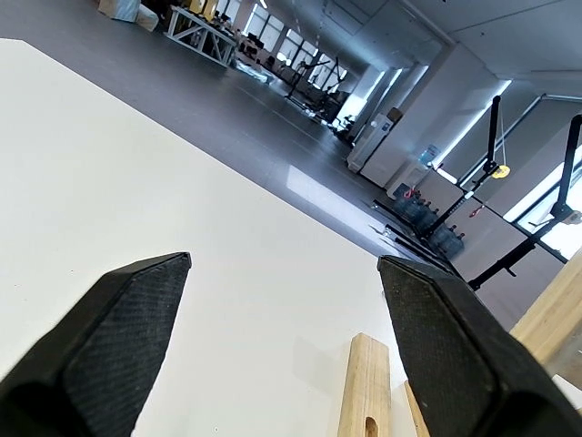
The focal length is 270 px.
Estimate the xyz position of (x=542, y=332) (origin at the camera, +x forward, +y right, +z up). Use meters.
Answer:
(0.210, 0.193, -0.072)

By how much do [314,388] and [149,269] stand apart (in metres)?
0.20

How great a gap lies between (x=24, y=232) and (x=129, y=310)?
0.670ft

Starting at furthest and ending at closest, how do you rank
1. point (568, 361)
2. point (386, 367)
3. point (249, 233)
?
point (249, 233) → point (386, 367) → point (568, 361)

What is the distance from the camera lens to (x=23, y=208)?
21.0 centimetres

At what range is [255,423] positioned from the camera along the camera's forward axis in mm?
184

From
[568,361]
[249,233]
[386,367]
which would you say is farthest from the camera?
[249,233]

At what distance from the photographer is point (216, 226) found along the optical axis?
329 mm

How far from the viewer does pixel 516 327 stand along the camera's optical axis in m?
0.23

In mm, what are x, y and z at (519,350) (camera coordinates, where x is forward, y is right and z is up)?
(52, 43, -21)

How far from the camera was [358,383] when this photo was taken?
0.23 metres

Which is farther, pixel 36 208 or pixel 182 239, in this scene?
pixel 182 239

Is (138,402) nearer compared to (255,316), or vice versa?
(138,402)

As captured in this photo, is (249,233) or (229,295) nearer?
(229,295)

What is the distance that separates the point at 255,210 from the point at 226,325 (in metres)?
0.21

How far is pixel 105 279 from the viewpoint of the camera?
67 millimetres

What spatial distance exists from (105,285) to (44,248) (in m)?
0.19

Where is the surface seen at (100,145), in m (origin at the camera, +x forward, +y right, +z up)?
(0.325, -0.223, 0.109)

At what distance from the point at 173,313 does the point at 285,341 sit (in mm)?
181

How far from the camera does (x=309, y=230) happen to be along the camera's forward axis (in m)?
0.46

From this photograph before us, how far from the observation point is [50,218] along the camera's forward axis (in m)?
0.22

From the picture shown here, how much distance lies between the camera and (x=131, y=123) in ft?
1.33

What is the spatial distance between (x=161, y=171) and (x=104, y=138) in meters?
0.07
